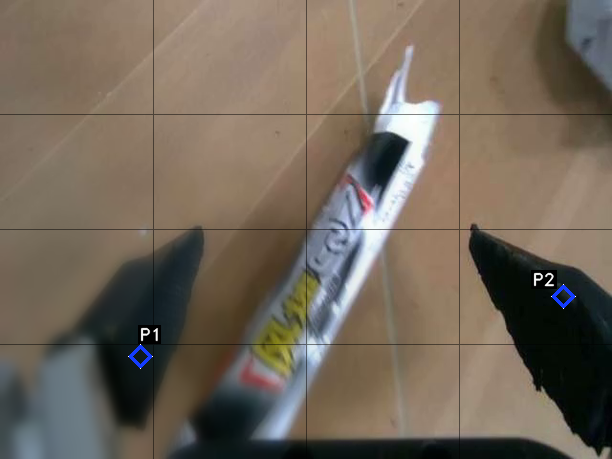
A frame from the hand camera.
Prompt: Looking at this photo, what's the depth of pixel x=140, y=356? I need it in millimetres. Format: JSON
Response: {"answer_mm": 77}

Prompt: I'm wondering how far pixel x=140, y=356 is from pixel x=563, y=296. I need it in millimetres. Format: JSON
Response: {"answer_mm": 110}

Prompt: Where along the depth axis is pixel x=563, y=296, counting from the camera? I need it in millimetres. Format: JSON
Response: {"answer_mm": 78}

